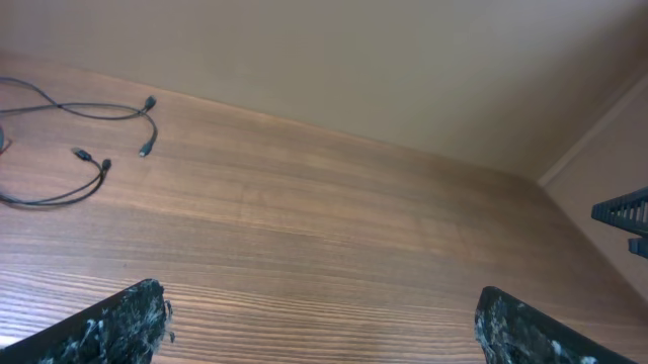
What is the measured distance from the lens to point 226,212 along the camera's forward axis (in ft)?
1.805

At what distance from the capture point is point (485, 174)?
39.13 inches

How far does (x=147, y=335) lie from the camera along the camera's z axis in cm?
8.7

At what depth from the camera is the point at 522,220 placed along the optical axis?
2.827 feet

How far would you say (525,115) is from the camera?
3.011ft

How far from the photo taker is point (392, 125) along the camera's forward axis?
2.952ft

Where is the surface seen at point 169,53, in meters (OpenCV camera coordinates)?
(-0.341, -0.286, 0.717)

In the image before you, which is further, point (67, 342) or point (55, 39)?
point (55, 39)

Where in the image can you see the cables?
[96, 112]

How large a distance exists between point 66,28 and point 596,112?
1.341 meters

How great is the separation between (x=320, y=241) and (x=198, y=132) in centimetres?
34.5

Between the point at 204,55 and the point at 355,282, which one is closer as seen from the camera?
the point at 355,282

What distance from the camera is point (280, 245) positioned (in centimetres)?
53.9

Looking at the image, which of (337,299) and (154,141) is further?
(154,141)

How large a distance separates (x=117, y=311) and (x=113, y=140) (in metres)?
0.622

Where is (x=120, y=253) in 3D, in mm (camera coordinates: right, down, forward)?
(-273, 94, 437)

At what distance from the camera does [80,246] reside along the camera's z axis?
426mm

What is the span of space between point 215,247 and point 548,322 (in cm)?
47.9
